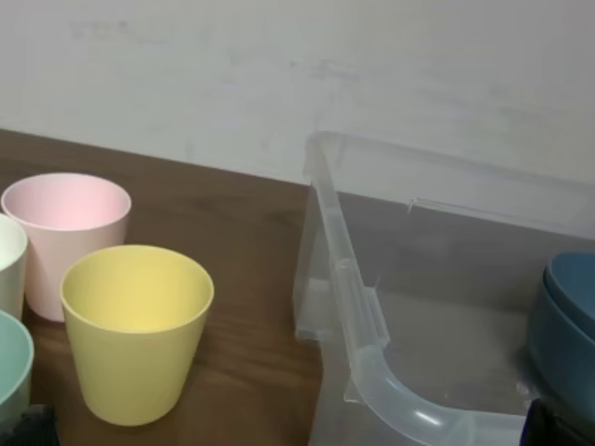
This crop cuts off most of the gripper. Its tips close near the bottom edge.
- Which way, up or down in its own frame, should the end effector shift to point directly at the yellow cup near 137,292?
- Go down.
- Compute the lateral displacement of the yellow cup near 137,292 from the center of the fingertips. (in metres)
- Approximately 0.087 metres to the left.
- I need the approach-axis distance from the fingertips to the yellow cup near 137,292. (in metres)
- Still 0.183 metres.
